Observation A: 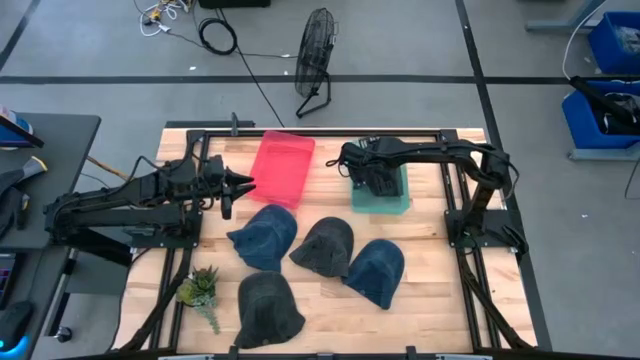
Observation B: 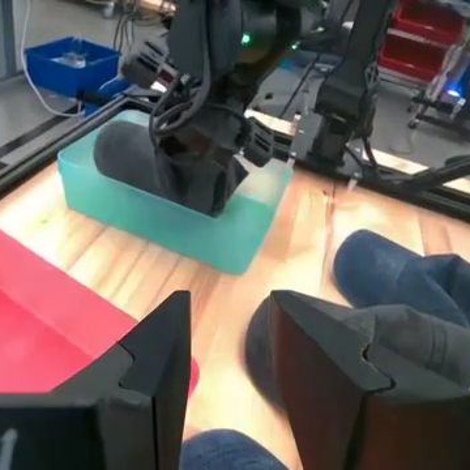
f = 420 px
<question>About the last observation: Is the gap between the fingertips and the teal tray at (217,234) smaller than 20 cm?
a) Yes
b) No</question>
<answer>b</answer>
